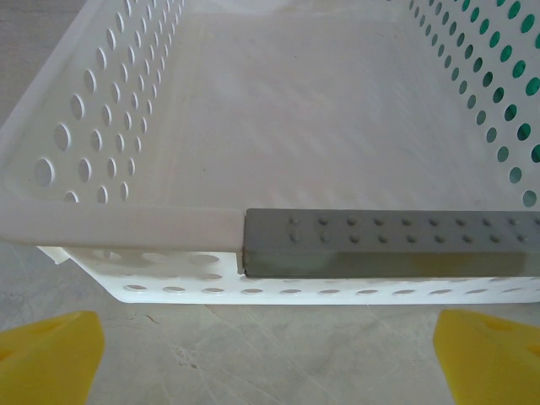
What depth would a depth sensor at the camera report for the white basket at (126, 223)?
7.2cm
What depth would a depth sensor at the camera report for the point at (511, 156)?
17.0cm
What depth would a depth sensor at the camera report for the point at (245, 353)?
13.4cm
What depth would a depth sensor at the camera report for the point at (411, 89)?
23.7cm
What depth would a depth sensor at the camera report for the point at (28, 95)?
9.3cm
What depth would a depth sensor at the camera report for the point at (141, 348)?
13.3cm
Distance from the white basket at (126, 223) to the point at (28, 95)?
5.5cm
